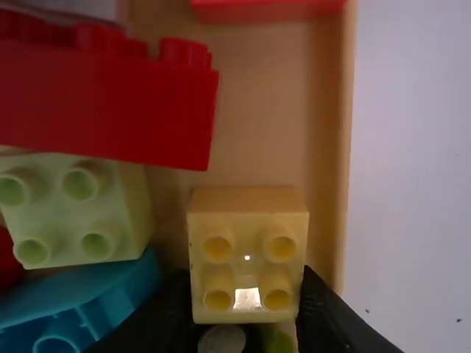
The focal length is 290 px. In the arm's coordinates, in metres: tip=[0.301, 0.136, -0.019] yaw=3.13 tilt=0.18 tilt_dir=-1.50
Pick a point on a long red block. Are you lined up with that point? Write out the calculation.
Long red block: at (111, 107)
Where the gripper would land: (243, 283)
Error right in the picture ≈ -0.025 m
Error up in the picture ≈ 0.058 m
Picture right, in the arm's axes = (cos(yaw), sin(yaw)) = (cos(3.13), sin(3.13)) = (-1.000, 0.012)
Picture up, in the arm's axes = (-sin(yaw), cos(yaw)) = (-0.012, -1.000)
Move = error right × picture right + error up × picture up = -0.025 × (-1.000, 0.012) + 0.058 × (-0.012, -1.000) = (0.024, -0.058) m
Goal = tip + move = (0.301, 0.136) + (0.024, -0.058) = (0.325, 0.078) m
Length of the move = √(0.024² + (-0.058)²) = 0.063 m
Lined up (within 0.02 m)? 0.063 ≥ 0.02, so no
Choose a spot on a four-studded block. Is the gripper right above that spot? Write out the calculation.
Four-studded block: at (249, 268)
Where the gripper would land: (243, 283)
Error right in the picture ≈ 0.002 m
Error up in the picture ≈ 0.015 m
Picture right, in the arm's axes = (cos(yaw), sin(yaw)) = (cos(3.13), sin(3.13)) = (-1.000, 0.012)
Picture up, in the arm's axes = (-sin(yaw), cos(yaw)) = (-0.012, -1.000)
Move = error right × picture right + error up × picture up = 0.002 × (-1.000, 0.012) + 0.015 × (-0.012, -1.000) = (-0.002, -0.015) m
Goal = tip + move = (0.301, 0.136) + (-0.002, -0.015) = (0.299, 0.121) m
Length of the move = √((-0.002)² + (-0.015)²) = 0.015 m
Lined up (within 0.02 m)? 0.015 < 0.02, so yes
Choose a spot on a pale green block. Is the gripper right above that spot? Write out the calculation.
Pale green block: at (73, 207)
Where the gripper would land: (243, 283)
Error right in the picture ≈ -0.042 m
Error up in the picture ≈ 0.034 m
Picture right, in the arm's axes = (cos(yaw), sin(yaw)) = (cos(3.13), sin(3.13)) = (-1.000, 0.012)
Picture up, in the arm's axes = (-sin(yaw), cos(yaw)) = (-0.012, -1.000)
Move = error right × picture right + error up × picture up = -0.042 × (-1.000, 0.012) + 0.034 × (-0.012, -1.000) = (0.042, -0.035) m
Goal = tip + move = (0.301, 0.136) + (0.042, -0.035) = (0.343, 0.101) m
Length of the move = √(0.042² + (-0.035)²) = 0.055 m
Lined up (within 0.02 m)? 0.055 ≥ 0.02, so no
